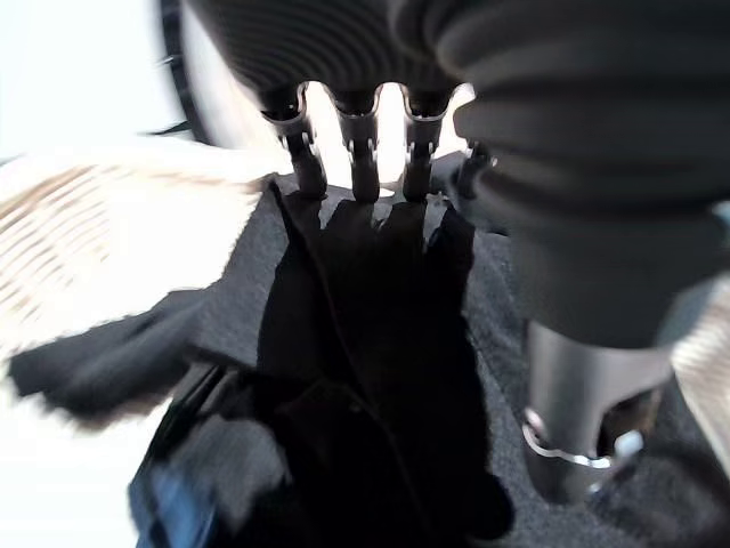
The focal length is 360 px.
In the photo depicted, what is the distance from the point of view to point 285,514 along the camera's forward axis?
0.11 metres

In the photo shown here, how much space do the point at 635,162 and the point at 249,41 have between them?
7.6cm

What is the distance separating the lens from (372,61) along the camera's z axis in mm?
76

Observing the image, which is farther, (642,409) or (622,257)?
(642,409)

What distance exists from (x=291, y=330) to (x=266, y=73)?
83mm

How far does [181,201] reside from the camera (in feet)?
0.84

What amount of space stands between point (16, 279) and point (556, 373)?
0.30 m

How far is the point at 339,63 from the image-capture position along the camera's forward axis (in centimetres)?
7.7

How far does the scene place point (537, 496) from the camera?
0.374 ft

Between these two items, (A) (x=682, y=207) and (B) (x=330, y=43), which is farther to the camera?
(B) (x=330, y=43)

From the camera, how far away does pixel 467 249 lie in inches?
6.37

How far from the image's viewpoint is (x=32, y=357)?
0.535ft

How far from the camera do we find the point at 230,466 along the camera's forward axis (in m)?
0.12

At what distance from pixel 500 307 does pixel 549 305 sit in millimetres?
79

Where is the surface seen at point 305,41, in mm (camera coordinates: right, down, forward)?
(-14, -52, 73)

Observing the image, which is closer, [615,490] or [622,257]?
[622,257]

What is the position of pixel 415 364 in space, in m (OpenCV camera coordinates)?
(0.016, 0.026, 0.134)
